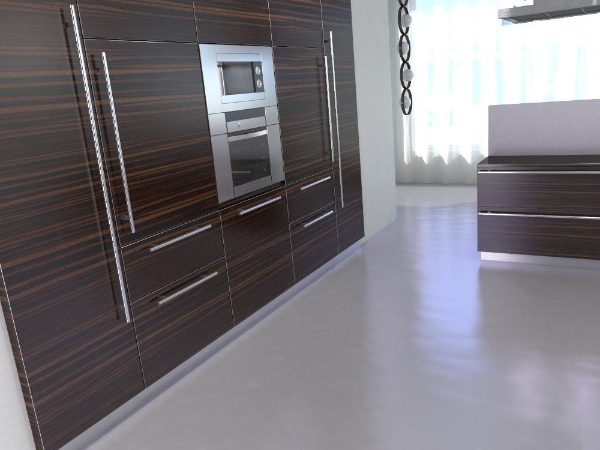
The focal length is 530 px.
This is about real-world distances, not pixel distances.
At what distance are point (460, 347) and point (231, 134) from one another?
76.4 inches

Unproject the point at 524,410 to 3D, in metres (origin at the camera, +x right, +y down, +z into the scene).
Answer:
(1.08, 0.89, 2.57)

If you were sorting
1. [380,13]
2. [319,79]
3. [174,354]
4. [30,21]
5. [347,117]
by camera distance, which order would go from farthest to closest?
[380,13] > [347,117] > [319,79] > [174,354] > [30,21]

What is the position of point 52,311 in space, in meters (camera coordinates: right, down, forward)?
(-1.10, 0.38, 2.36)

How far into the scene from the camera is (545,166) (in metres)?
4.18

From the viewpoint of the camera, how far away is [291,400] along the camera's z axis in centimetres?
282

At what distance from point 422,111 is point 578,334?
531cm

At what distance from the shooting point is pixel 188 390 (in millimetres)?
3006

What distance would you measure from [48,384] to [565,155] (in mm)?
4167

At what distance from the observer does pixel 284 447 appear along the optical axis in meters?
2.46

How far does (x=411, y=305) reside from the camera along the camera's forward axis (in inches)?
152

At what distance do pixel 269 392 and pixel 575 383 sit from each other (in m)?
1.60

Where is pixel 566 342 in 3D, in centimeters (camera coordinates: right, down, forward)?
(158, 70, 316)

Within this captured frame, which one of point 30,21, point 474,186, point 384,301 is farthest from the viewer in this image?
point 474,186

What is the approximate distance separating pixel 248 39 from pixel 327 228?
1.79 meters

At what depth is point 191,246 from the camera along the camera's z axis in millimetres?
3132

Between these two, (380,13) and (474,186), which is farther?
(474,186)

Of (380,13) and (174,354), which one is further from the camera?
(380,13)

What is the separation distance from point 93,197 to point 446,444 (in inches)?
77.8

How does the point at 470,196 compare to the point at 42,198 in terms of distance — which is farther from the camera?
the point at 470,196

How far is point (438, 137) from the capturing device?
26.2ft

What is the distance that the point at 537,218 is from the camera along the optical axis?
14.1 feet

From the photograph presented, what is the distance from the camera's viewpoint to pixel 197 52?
3086 millimetres
